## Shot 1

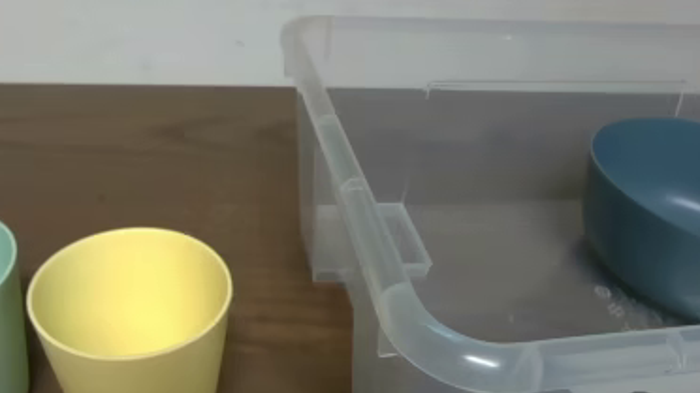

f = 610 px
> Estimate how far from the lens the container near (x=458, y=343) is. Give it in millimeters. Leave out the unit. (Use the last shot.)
159
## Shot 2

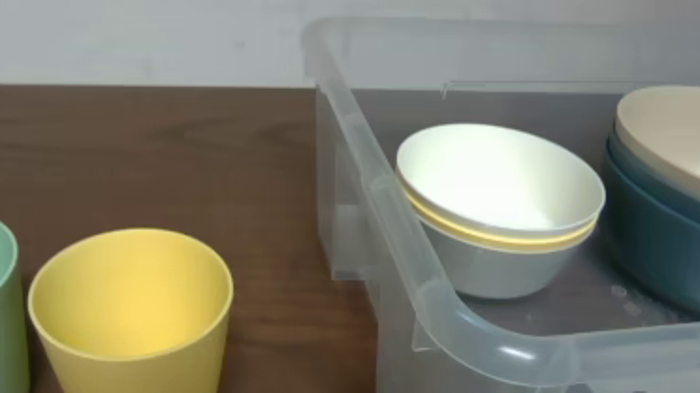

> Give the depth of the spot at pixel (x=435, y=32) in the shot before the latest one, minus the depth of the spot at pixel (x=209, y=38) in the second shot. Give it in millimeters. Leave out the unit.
-189
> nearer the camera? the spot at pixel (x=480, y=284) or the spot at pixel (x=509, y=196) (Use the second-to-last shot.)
spot at pixel (x=480, y=284)
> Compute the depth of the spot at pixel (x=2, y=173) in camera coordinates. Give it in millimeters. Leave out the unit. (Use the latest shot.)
432
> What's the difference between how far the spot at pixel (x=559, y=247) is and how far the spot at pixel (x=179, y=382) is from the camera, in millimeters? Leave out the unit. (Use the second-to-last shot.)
196
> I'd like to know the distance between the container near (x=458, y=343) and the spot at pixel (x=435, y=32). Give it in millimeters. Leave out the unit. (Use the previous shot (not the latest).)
259
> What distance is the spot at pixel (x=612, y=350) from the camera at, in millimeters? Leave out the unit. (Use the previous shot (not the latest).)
161
